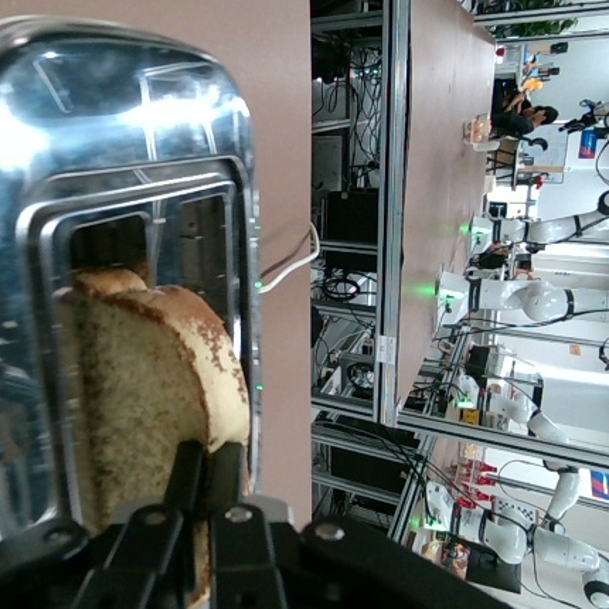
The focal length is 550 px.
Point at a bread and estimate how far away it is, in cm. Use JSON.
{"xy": [159, 383], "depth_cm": 15.1}
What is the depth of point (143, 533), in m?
0.111
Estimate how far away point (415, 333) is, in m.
1.684
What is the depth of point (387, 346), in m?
1.493
